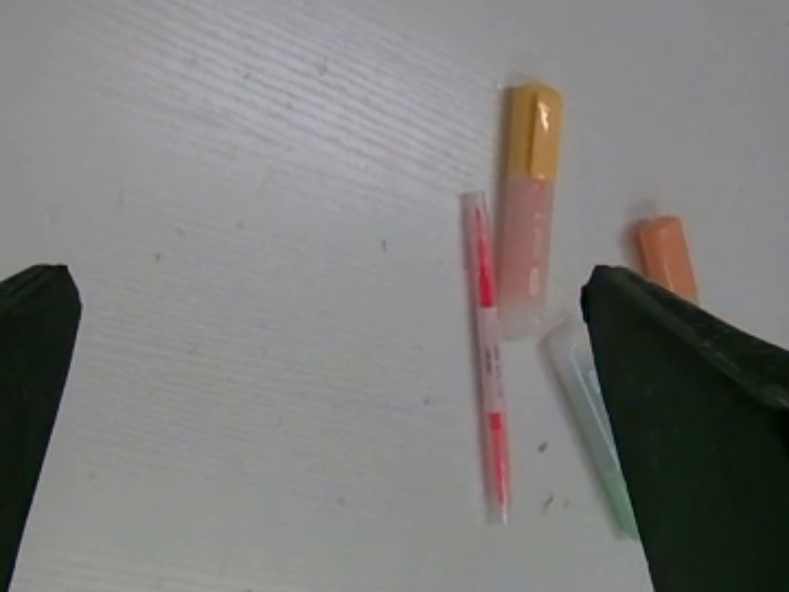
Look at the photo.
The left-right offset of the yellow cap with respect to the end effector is three inches to the right.
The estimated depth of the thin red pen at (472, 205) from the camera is fifteen inches.
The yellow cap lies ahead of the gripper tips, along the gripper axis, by eight inches.
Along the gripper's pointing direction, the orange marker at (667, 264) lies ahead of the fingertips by six inches.
